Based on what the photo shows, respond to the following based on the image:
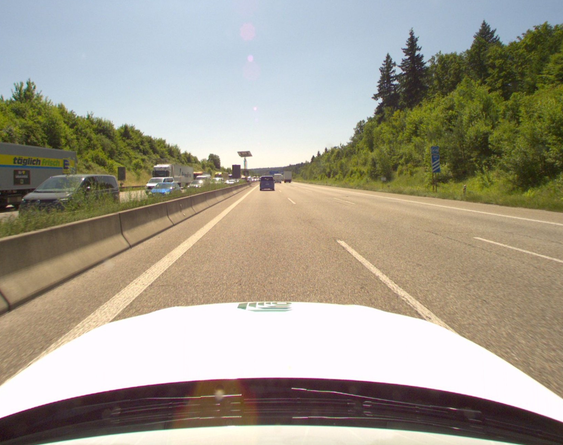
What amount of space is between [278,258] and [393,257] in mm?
2128

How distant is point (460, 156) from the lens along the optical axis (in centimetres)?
3125

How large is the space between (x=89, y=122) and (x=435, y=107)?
67.7m

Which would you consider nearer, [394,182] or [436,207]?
[436,207]

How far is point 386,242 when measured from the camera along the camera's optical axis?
7.94 meters

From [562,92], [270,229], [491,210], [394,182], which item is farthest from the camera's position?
[394,182]

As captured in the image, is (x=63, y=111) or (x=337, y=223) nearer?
(x=337, y=223)

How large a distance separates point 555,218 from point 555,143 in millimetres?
12703

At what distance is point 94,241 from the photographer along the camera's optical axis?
20.1 ft

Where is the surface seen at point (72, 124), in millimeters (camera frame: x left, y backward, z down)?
(39209, -57613, -17956)

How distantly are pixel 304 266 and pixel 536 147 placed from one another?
78.1 feet

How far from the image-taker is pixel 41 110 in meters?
48.5

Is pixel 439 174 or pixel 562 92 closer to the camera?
pixel 562 92

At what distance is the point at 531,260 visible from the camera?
6.21 meters

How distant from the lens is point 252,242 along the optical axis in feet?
25.5

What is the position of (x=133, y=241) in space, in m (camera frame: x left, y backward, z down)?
(3.42, -7.56, 0.42)

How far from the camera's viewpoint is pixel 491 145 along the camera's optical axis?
89.4ft

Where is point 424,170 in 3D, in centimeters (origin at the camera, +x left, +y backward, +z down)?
(-1669, -3999, -623)

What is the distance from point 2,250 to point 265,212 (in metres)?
11.3

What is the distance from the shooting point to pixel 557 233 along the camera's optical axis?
9058mm

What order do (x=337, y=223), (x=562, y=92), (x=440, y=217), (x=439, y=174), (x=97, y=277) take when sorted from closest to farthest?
(x=97, y=277) < (x=337, y=223) < (x=440, y=217) < (x=562, y=92) < (x=439, y=174)

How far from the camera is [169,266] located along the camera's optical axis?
18.7 ft

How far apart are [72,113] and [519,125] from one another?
68796 mm
